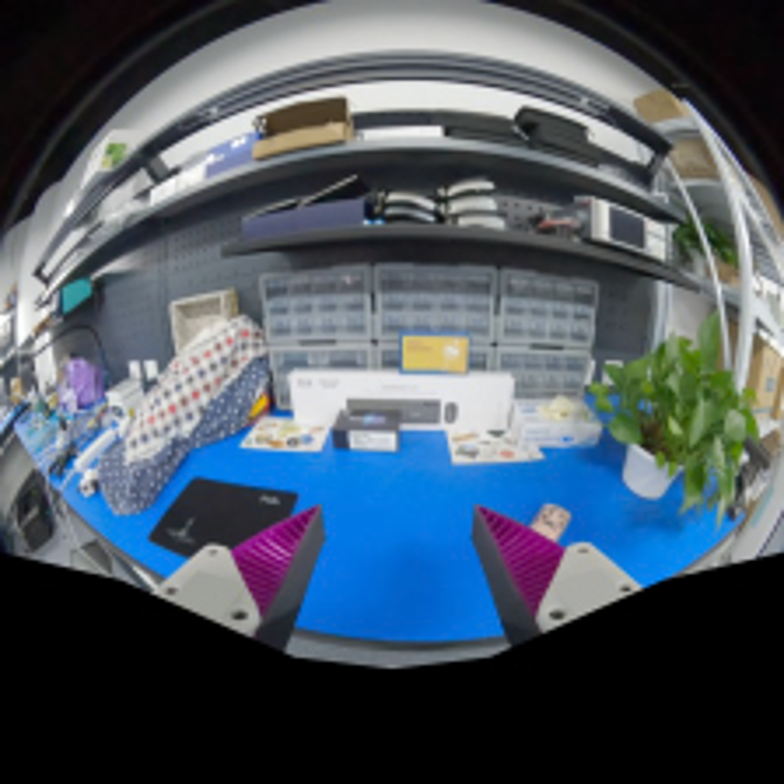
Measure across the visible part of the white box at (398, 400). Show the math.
True span ≈ 53.1 cm
Edge pixels: (292, 400), (509, 400)
Span in pixels = 509 − 292 = 217 px
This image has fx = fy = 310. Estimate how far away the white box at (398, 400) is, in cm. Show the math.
Depth = focal length × true span / span in pixels = 310 × 53.1 / 217 = 75.9 cm
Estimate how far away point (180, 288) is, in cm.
86.9
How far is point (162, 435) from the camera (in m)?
0.58
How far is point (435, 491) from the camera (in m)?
0.54
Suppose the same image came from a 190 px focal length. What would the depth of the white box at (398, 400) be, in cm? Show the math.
Depth = focal length × true span / span in pixels = 190 × 53.1 / 217 = 46.5 cm
